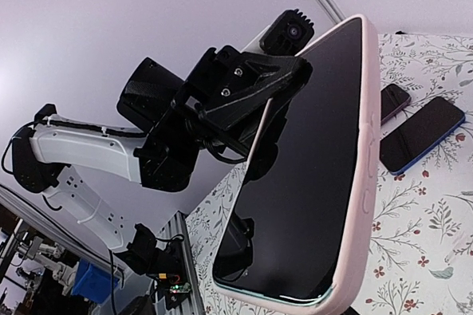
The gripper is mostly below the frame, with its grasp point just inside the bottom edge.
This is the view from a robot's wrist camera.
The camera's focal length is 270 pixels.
how much distance between gripper fingers and the phone @ (x=439, y=116)
Tell me briefly. Something like 38.9 centimetres.
Which way and how far, horizontally and vertically, to line the fingers up with the pale pink case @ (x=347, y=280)? Answer in a sentence. Correction is 2.8 centimetres right and 3.6 centimetres up.
